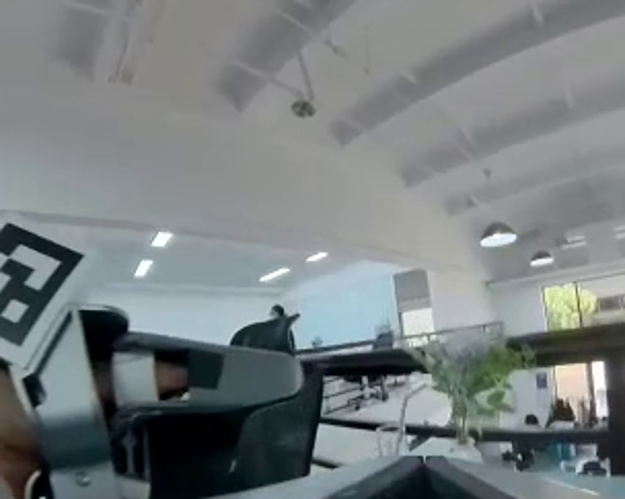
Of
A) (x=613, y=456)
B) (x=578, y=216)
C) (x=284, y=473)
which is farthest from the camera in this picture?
(x=578, y=216)

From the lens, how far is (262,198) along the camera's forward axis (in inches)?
157.19

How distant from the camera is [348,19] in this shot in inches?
105.23

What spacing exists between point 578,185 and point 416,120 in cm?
344.2

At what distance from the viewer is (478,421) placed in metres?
0.39

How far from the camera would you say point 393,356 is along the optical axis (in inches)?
31.94

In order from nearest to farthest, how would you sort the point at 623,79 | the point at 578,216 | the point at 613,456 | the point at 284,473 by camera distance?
the point at 613,456
the point at 284,473
the point at 623,79
the point at 578,216

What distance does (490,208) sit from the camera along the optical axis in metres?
5.60

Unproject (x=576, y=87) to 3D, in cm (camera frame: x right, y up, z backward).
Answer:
(301.4, 224.3, -279.1)

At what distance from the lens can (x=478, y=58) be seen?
2.81 meters

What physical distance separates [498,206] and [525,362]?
620.1cm

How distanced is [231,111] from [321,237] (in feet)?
6.26

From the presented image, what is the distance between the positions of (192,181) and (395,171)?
318.5cm

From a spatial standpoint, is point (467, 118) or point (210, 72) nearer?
point (210, 72)

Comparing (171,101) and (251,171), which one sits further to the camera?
(251,171)

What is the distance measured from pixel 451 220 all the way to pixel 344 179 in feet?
8.93

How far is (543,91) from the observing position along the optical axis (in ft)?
9.96

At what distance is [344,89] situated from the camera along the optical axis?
141.94 inches

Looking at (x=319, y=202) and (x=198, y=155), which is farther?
(x=319, y=202)

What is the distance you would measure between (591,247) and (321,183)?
5.44 m

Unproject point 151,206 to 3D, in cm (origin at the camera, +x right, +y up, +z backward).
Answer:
(-166.9, 46.3, -333.4)

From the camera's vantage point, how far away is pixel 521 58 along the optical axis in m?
2.68

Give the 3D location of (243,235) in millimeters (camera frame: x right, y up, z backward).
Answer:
(-821, 176, -3926)
